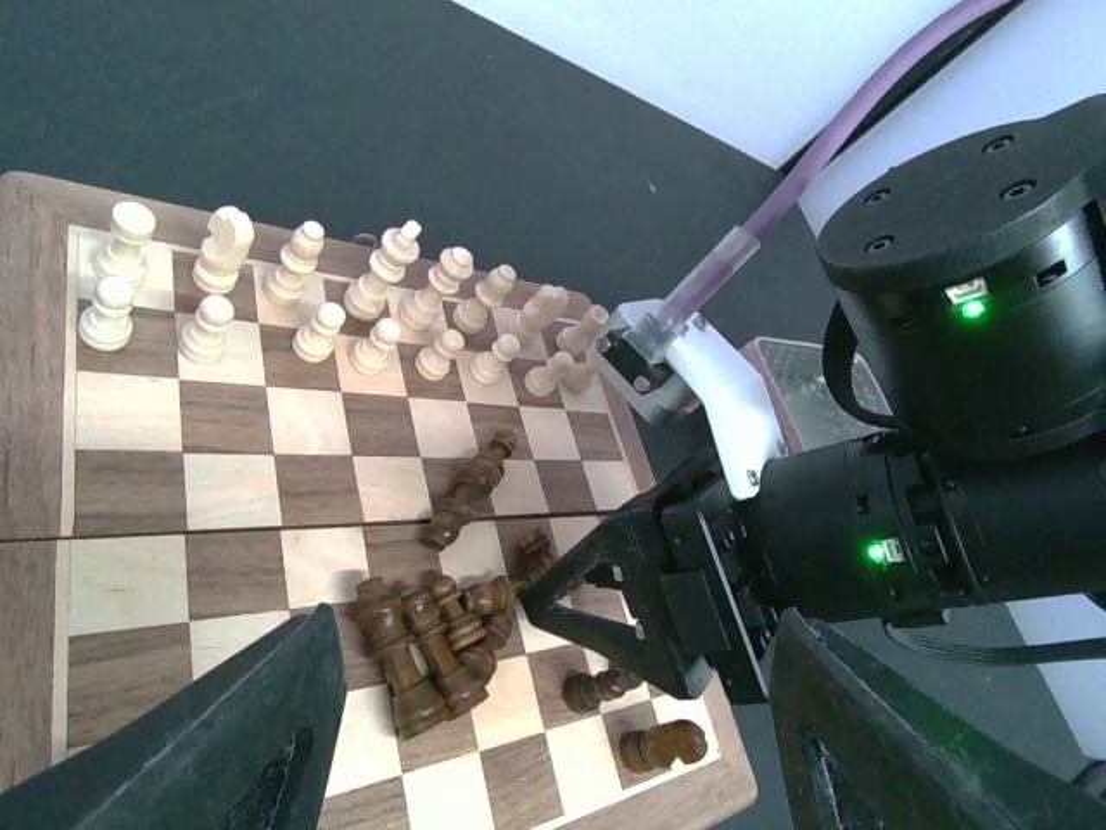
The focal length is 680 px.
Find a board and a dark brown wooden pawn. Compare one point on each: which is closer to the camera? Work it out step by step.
Board: at (125, 604), depth: about 20.0 cm
Dark brown wooden pawn: at (647, 751), depth: about 26.9 cm
Depths: 20.0 < 26.9
Closer to the camera: board
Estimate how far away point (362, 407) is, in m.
0.28
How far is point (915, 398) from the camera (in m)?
0.16
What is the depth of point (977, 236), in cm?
13.2
